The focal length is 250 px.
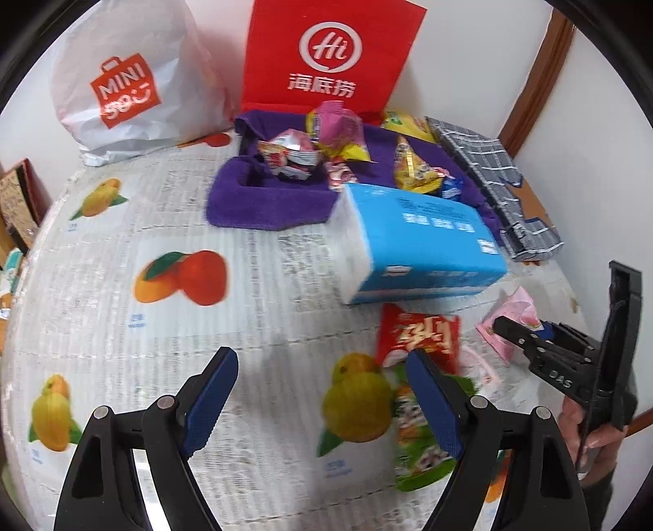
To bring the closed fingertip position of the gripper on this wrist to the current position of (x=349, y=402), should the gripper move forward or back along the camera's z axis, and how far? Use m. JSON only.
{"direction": "forward", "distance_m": 0.023}

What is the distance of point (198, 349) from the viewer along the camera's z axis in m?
0.15

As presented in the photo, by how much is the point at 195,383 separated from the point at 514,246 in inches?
16.26

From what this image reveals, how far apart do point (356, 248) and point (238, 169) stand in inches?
5.14

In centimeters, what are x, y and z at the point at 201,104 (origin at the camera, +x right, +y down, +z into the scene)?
(-16.1, -24.0, 24.3)

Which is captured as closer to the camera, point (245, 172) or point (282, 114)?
point (245, 172)

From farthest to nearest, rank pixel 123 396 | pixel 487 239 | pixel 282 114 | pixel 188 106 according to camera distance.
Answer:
1. pixel 282 114
2. pixel 188 106
3. pixel 487 239
4. pixel 123 396

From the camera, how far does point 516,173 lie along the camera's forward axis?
414mm

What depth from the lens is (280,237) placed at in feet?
0.72

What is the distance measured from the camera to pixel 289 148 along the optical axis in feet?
0.70

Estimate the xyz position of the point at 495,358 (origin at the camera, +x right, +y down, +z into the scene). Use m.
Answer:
(0.172, 0.074, 0.197)

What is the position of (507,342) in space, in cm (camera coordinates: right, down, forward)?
(19.2, 6.1, 20.1)

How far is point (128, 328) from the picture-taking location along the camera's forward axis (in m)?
0.14

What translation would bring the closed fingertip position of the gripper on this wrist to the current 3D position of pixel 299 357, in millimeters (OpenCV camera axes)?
(-15, 16, 35)

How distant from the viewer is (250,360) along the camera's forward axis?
157 mm

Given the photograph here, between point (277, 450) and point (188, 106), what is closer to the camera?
point (277, 450)

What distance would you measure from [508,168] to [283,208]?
541 millimetres

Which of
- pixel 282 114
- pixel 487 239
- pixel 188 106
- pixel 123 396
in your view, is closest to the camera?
pixel 123 396

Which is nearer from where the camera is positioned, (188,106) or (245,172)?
(245,172)

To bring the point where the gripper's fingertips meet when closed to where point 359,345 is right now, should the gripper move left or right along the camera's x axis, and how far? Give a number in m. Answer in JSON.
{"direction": "right", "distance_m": 0.028}

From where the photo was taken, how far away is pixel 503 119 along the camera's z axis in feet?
1.48

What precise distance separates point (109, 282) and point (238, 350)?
0.430 feet

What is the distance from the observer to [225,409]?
0.14 metres

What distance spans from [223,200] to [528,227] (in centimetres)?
49.6

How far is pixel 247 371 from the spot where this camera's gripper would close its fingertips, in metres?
0.06

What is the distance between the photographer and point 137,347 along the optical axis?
13.8 cm

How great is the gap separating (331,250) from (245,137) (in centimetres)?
18.2
